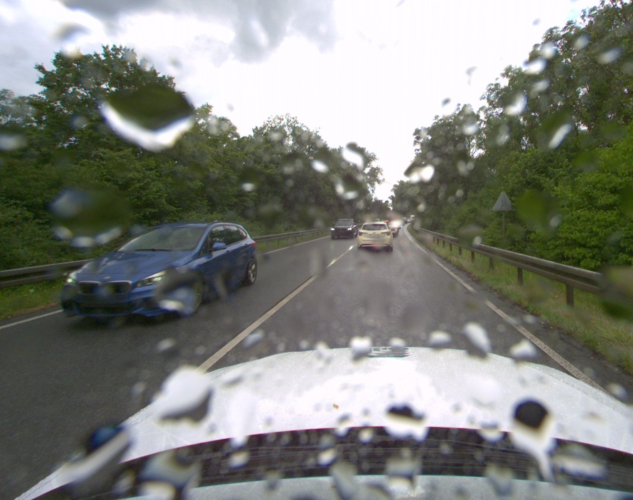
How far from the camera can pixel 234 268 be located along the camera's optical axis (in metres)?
7.86

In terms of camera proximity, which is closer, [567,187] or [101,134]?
[567,187]

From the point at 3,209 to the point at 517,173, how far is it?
52.6ft

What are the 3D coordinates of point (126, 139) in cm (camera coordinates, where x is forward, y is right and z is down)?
(2015, -994, -591)

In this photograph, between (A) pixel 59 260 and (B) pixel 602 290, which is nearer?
(B) pixel 602 290

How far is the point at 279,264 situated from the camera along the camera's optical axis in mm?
13044

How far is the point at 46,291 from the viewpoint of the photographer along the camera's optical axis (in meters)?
9.33

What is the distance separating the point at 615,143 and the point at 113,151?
19.6 m

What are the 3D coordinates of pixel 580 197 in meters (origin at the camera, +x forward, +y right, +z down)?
(8.00, 6.95, -1.34)

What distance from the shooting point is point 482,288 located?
7.53 m

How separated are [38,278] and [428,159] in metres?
32.0

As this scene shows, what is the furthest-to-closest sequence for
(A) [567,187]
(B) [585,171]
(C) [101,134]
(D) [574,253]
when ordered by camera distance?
(C) [101,134]
(A) [567,187]
(B) [585,171]
(D) [574,253]

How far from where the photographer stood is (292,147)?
123ft

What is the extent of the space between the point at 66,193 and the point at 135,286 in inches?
259

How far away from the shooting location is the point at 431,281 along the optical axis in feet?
26.8

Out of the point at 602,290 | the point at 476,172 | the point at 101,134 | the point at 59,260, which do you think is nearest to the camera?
the point at 602,290

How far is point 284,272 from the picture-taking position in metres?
10.7

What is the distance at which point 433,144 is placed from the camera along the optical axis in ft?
94.2

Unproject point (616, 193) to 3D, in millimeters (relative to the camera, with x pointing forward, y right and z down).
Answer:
(6961, 7020, -1270)

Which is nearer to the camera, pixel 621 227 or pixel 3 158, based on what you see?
pixel 621 227

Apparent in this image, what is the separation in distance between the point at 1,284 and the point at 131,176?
28.8ft

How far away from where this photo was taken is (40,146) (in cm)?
1679

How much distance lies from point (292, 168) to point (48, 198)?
26.4 meters
